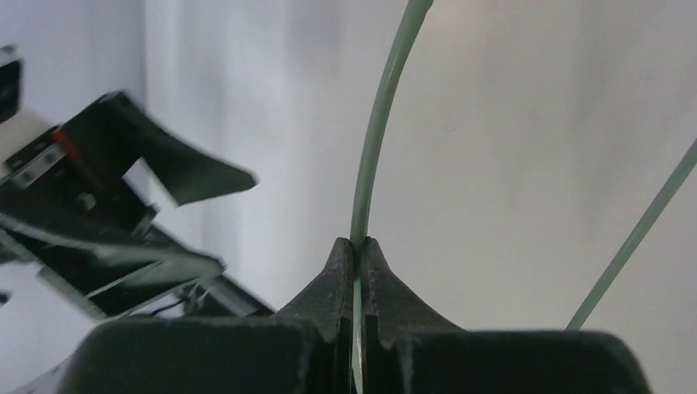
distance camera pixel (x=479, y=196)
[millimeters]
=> 281 mm.
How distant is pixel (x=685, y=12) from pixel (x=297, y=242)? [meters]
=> 0.360 m.
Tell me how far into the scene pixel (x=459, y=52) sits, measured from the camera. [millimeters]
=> 274 mm.
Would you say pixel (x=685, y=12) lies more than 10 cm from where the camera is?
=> Yep.
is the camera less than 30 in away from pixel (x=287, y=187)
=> Yep.
